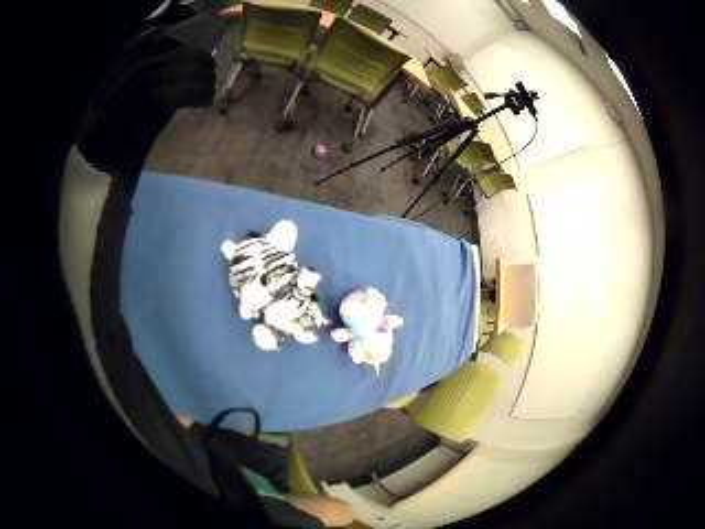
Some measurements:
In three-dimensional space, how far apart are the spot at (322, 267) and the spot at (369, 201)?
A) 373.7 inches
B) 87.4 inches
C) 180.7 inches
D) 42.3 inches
D
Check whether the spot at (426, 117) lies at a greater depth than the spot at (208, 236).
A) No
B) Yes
B
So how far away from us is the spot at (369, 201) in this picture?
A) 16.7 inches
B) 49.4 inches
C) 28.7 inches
B
